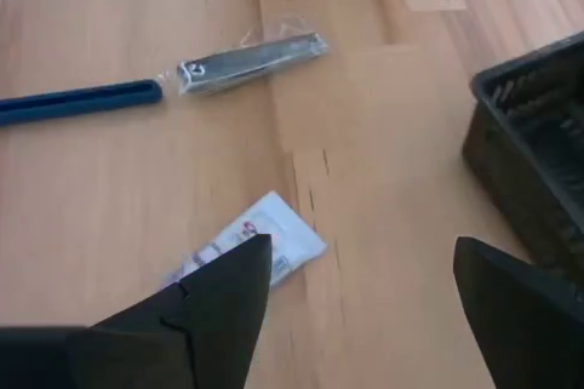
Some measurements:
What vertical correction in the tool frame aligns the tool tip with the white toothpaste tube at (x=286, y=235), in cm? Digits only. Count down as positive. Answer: 2.7
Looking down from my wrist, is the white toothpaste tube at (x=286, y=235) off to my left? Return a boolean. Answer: True
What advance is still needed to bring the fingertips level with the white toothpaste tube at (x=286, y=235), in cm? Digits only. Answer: 5.8
